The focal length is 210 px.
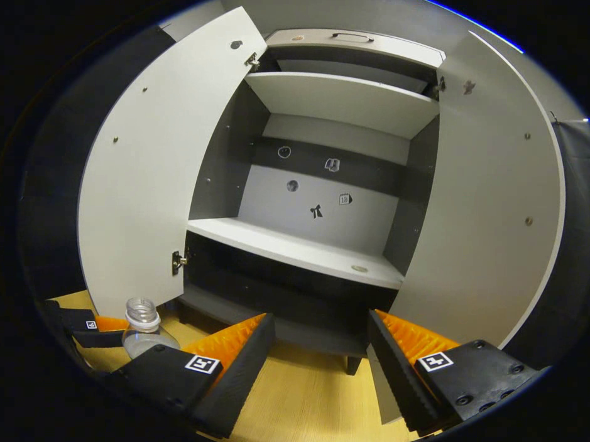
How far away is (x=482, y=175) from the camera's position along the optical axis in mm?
162

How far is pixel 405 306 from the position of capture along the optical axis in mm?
292

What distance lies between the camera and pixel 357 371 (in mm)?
404

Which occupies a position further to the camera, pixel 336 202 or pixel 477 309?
pixel 336 202

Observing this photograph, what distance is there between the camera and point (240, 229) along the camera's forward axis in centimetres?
48.8

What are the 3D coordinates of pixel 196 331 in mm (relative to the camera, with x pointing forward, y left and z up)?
(465, 307, -370)

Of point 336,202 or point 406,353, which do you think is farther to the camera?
point 336,202

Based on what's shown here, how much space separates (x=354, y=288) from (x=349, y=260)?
225 millimetres

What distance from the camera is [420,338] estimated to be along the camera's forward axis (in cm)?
8.0

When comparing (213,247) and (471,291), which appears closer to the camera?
(471,291)

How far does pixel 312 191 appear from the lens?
23.67 inches

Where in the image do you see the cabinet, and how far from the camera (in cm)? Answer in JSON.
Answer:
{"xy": [297, 253], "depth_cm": 40.1}

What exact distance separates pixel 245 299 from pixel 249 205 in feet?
1.095

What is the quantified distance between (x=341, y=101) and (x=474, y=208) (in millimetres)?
449

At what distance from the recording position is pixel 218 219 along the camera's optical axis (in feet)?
1.753

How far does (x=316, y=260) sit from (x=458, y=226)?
263 mm

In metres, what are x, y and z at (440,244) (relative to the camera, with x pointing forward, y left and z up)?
(0.253, -0.226, -0.041)

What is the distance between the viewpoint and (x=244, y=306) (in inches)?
19.03
